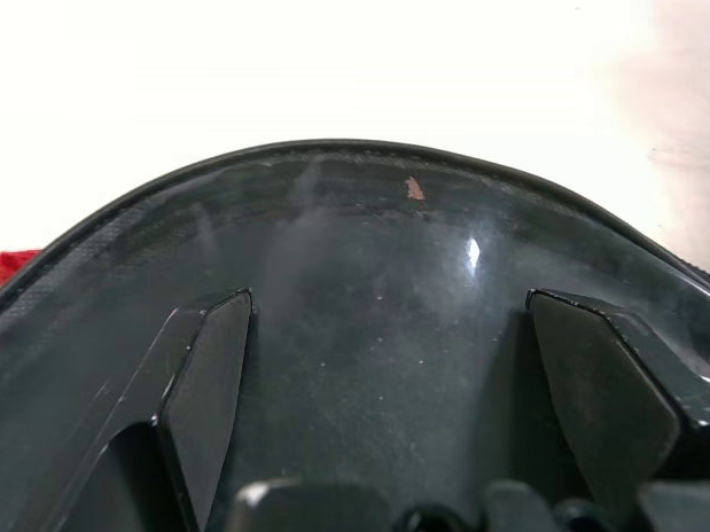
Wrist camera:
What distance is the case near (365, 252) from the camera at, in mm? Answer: 115 mm
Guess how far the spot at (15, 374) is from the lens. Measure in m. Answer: 0.099 m
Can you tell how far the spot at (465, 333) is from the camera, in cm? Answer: 10.4 cm
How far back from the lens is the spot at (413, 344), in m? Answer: 0.102 m
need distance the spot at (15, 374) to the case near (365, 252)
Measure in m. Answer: 0.084 m
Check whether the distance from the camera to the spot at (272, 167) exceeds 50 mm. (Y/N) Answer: Y
